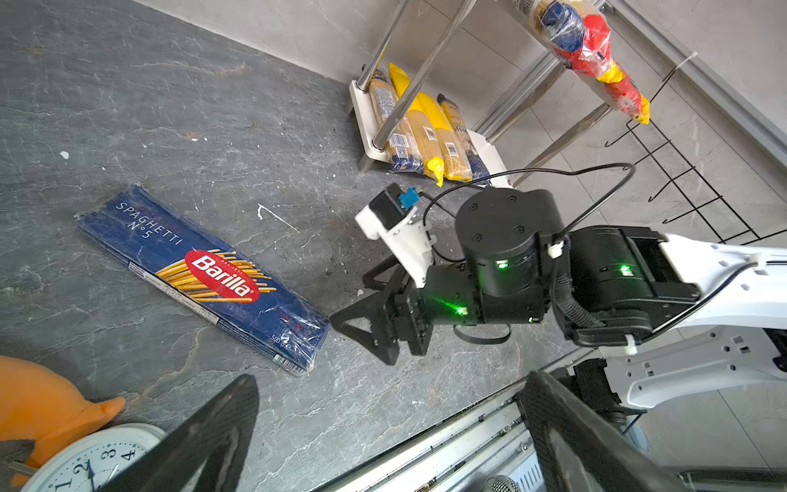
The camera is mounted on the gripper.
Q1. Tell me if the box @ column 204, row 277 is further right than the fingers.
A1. no

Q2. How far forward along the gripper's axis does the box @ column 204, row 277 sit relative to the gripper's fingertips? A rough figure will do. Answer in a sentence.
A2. Along the gripper's pointing direction, the box @ column 204, row 277 lies ahead of the fingertips by 178 mm.

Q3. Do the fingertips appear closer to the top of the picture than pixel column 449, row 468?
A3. Yes.

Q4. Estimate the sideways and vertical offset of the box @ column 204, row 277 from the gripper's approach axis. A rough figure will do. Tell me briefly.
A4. Move 194 mm to the left and 79 mm down.

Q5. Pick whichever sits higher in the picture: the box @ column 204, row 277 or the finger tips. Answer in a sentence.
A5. The box @ column 204, row 277 is higher in the picture.

